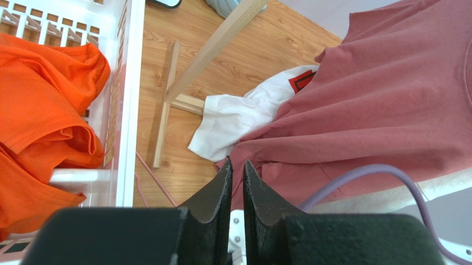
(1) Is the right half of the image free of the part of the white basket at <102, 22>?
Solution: Yes.
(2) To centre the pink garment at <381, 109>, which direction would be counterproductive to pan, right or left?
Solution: Left.
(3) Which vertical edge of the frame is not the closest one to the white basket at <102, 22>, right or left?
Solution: Right.
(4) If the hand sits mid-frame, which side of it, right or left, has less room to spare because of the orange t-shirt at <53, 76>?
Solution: Left.
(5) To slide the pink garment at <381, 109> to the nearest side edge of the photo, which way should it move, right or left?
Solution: Right.
